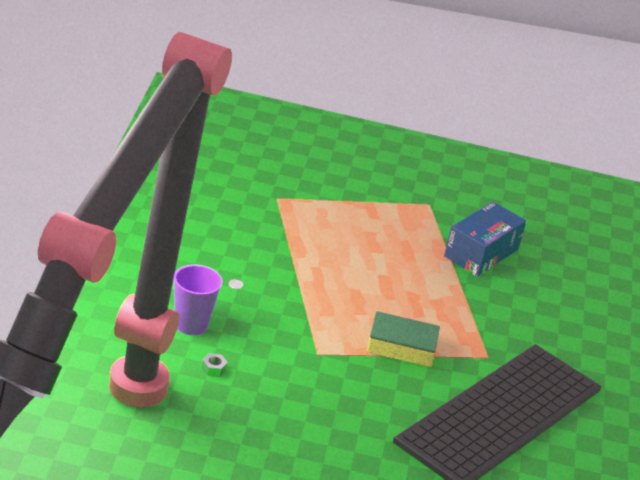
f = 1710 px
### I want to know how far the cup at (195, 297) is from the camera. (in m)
2.56

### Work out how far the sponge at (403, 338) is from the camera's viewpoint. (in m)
2.63

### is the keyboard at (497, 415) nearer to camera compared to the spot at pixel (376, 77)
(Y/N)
Y

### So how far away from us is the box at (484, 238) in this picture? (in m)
2.84

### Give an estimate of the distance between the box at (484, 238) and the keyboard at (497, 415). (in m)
0.40

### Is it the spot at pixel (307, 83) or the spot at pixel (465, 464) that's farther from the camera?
spot at pixel (307, 83)

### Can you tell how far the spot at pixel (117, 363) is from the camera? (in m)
2.47

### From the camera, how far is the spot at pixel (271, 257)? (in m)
2.81

